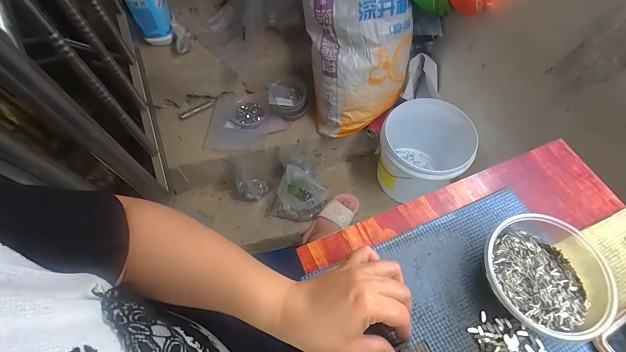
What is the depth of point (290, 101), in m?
0.938
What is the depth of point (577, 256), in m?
0.281
